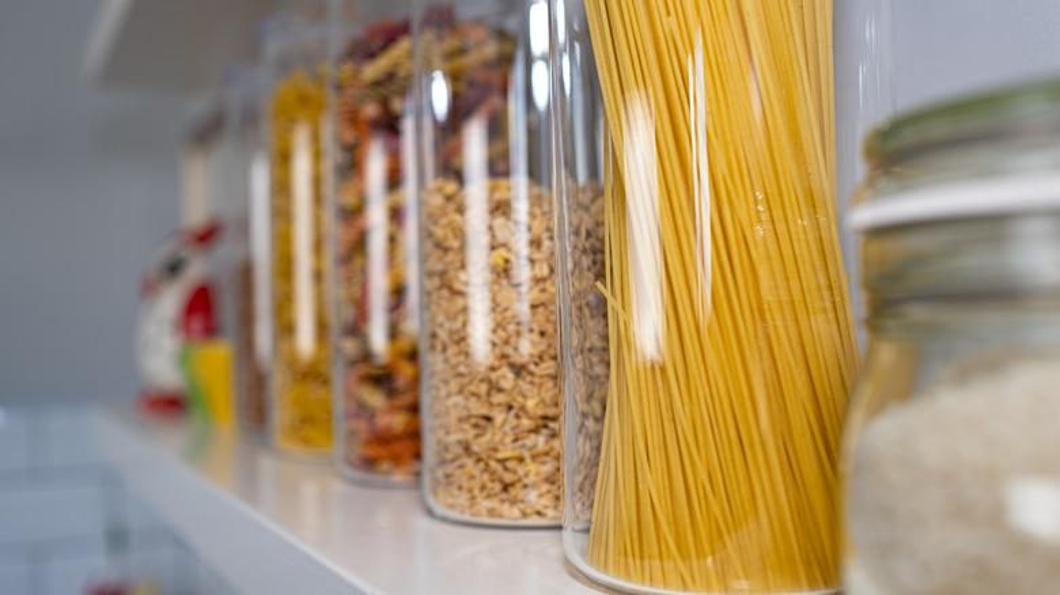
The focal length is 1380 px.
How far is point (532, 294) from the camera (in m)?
0.66
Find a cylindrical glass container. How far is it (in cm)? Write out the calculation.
Pixel: (249, 249)
Endpoints: (246, 67), (252, 436)
Span in the image = √((252 - 246)² + (436 - 67)²) = 369 px
Physical span ≈ 27.0 cm
Distance from the camera = focal length × physical span / span in the image = 1380 × 27.0 / 369 = 101.0 cm
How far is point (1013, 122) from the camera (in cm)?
48.5
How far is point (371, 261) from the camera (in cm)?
77.8
